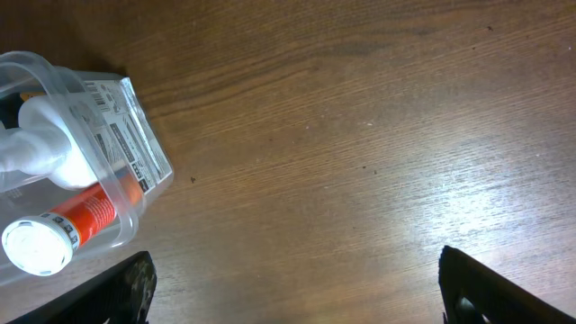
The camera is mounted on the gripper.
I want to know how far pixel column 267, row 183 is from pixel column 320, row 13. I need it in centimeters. 15.7 cm.
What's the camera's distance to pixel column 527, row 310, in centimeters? 6.0 cm.
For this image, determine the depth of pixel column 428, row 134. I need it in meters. 0.262 m.
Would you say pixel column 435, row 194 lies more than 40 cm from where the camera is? No.
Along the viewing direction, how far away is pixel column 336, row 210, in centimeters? 28.9 cm.
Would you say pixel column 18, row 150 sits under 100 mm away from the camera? No.
